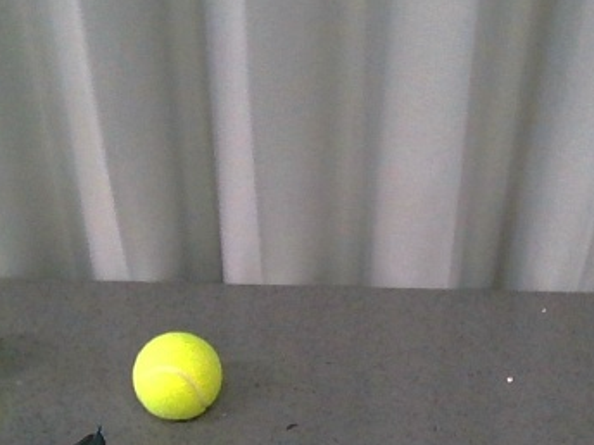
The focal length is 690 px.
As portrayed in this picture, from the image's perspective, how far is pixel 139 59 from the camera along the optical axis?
670 millimetres

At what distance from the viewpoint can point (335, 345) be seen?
63.0 centimetres

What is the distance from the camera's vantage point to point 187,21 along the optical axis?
0.66 meters

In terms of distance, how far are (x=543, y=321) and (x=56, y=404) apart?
1.500 ft

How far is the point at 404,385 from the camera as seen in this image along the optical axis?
0.57 m

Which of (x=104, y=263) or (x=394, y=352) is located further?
(x=104, y=263)

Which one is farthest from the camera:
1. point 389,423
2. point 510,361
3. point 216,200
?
point 216,200

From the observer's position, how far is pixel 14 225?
2.519 ft

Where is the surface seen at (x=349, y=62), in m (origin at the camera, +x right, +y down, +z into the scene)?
(0.051, -0.151, 0.676)

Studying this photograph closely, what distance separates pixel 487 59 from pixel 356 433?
0.37 meters

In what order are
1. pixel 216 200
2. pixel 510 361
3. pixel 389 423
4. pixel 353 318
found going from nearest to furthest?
1. pixel 389 423
2. pixel 510 361
3. pixel 353 318
4. pixel 216 200

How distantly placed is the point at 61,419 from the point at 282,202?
30.5cm

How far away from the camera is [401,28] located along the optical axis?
0.64 metres

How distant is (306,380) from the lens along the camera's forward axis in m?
0.58

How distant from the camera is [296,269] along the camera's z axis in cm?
76.6

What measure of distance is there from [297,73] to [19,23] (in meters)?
0.26

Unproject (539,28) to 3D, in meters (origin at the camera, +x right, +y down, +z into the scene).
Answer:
(0.227, -0.180, 0.655)

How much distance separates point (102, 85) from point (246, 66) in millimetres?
134

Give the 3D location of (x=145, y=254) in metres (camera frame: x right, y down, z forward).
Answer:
(-0.164, 0.036, 0.758)

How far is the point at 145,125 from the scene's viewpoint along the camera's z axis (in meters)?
0.70

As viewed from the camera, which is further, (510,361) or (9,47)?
(9,47)

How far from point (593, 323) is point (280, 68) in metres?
0.39
